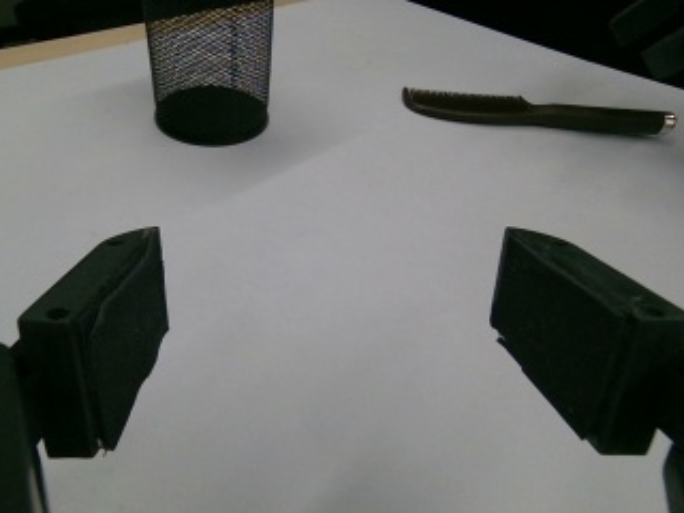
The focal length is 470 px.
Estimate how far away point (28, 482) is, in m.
0.049
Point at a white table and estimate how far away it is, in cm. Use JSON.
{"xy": [330, 244], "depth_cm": 25.9}
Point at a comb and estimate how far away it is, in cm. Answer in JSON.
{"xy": [535, 110], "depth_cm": 38.6}
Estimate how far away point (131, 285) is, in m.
0.084
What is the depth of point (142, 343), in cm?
9.0
